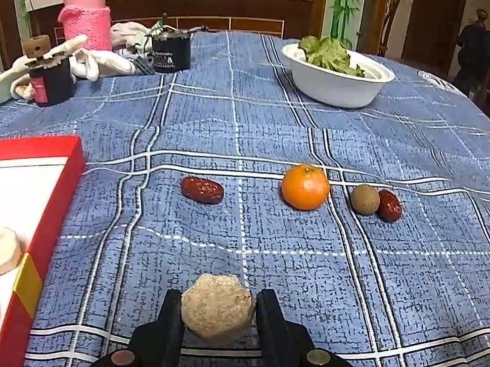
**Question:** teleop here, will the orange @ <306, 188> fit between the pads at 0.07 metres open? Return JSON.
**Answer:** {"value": true}

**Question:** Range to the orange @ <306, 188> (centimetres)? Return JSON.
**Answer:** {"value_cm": 20.3}

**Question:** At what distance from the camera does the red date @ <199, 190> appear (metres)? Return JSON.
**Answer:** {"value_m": 0.209}

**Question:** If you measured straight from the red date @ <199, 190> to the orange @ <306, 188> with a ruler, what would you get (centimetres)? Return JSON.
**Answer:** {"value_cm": 7.2}

